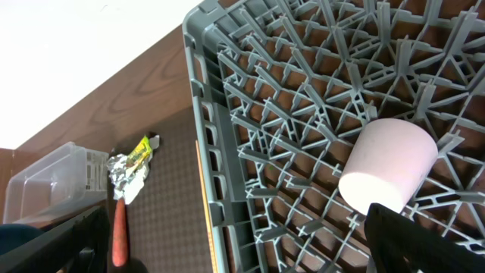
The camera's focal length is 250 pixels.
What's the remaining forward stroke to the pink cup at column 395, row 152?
0.132 m.
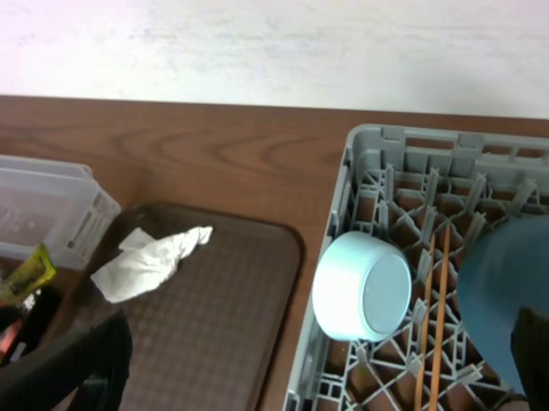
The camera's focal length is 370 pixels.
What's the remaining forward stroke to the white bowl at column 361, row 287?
0.216 m.
